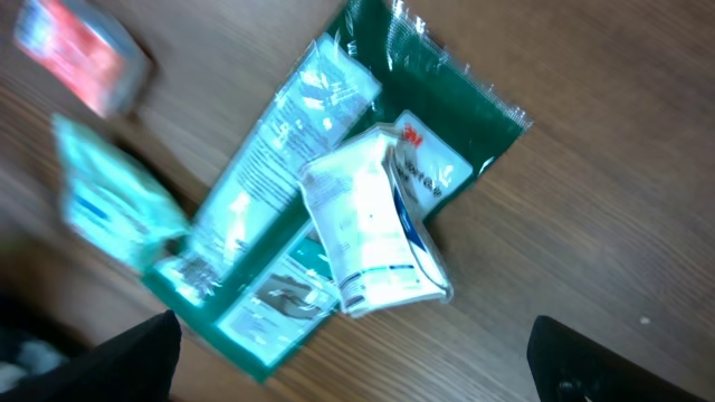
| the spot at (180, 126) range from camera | 28 centimetres |
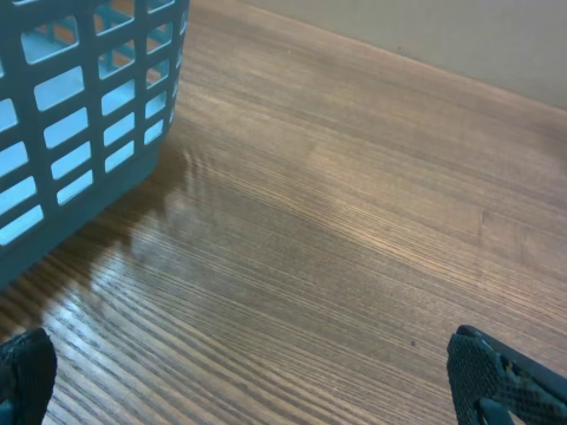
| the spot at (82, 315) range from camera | 22 centimetres |
